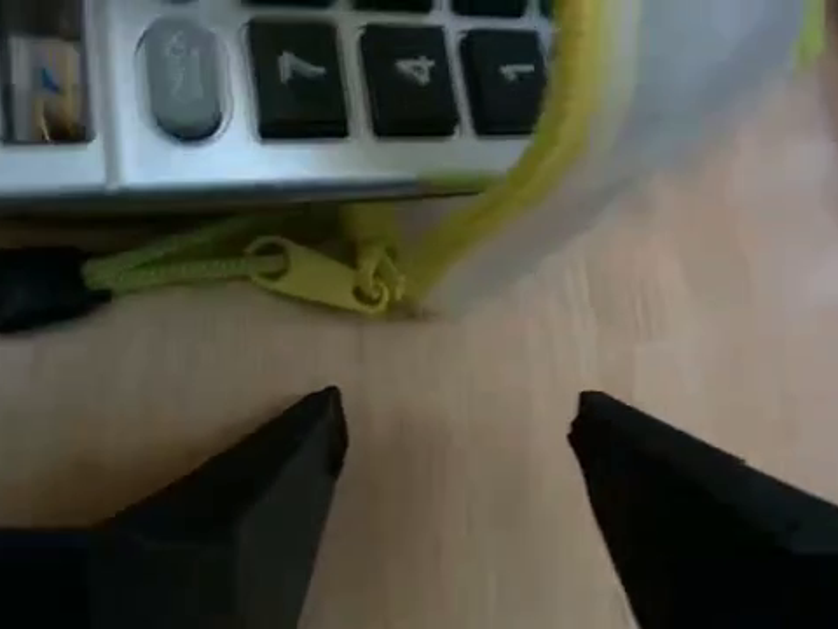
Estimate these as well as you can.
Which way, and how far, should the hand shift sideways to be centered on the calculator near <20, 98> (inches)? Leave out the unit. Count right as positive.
-2.3

